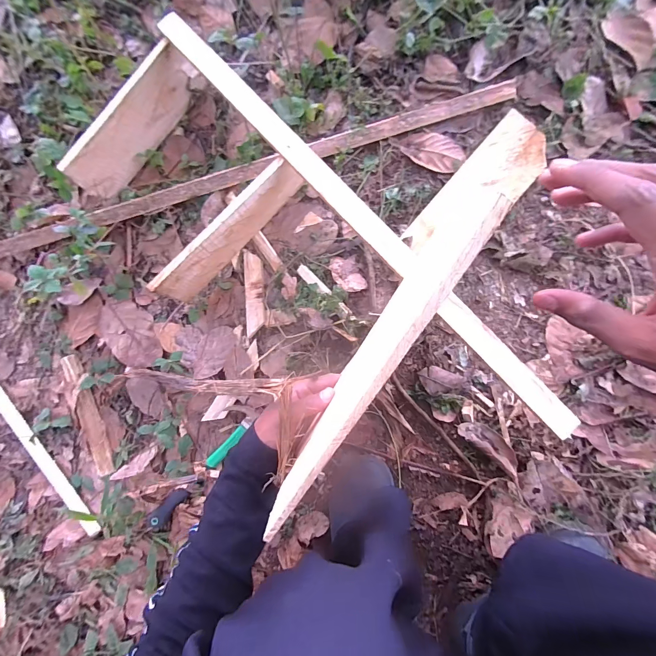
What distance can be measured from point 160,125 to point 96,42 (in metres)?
0.22

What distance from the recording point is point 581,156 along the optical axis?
0.56m

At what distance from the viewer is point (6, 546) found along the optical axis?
1.906 ft

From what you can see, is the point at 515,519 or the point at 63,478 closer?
the point at 515,519

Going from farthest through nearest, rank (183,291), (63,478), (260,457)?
(63,478) > (183,291) > (260,457)

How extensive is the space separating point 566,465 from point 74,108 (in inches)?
43.24

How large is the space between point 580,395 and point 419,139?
0.50m

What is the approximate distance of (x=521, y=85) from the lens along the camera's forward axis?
57.6cm

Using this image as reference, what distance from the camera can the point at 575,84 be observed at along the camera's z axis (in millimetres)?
556

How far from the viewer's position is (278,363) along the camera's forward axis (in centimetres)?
58.4

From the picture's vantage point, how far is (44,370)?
0.64 metres

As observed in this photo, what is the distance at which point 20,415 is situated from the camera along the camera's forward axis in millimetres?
624

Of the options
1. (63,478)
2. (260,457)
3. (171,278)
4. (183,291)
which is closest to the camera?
(260,457)

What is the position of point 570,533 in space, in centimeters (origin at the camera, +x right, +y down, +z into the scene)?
(35.9, 30.4, 48.6)

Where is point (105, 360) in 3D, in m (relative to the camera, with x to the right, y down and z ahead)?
(-0.423, 0.062, 0.624)

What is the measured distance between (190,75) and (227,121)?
0.326 ft

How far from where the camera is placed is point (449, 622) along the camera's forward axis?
0.51m

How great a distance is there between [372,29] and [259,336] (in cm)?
61.4

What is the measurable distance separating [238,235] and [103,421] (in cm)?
42.3

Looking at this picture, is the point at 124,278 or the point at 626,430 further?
the point at 124,278

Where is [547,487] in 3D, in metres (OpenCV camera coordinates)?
(0.344, 0.251, 0.515)

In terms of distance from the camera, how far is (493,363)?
16.97 inches

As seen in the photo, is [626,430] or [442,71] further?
[442,71]
